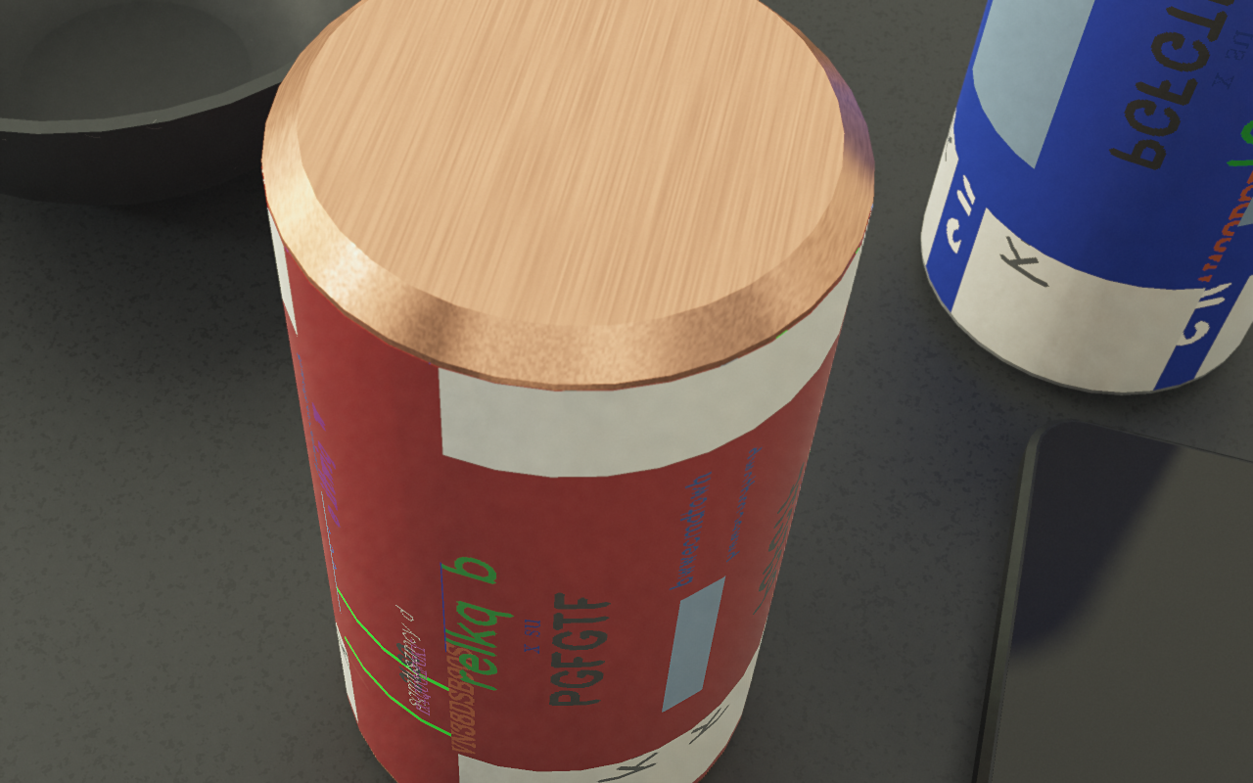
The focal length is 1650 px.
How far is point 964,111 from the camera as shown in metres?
0.30

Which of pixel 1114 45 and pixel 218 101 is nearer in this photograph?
pixel 1114 45

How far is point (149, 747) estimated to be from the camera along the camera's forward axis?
0.852 feet

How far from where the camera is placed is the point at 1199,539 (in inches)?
11.23

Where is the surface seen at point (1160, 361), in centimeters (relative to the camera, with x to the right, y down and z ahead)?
(9.7, -0.5, 30.1)

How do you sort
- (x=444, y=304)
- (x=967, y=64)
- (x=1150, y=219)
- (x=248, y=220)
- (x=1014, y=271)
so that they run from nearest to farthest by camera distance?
(x=444, y=304)
(x=1150, y=219)
(x=1014, y=271)
(x=248, y=220)
(x=967, y=64)

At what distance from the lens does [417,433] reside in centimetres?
17.2

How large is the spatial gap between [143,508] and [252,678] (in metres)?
0.04

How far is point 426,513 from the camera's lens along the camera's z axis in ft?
0.60

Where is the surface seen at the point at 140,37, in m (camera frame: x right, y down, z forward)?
(-0.103, -0.075, 0.352)

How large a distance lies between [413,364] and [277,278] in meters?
0.17

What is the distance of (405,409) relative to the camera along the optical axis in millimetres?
169

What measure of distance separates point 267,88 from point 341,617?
0.10 m

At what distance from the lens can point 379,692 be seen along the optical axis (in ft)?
0.76

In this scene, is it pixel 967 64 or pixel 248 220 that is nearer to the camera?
pixel 248 220

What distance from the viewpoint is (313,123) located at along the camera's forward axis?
17.3 centimetres

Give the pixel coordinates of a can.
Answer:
(560, 363)

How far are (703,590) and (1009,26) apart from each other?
12.2 centimetres
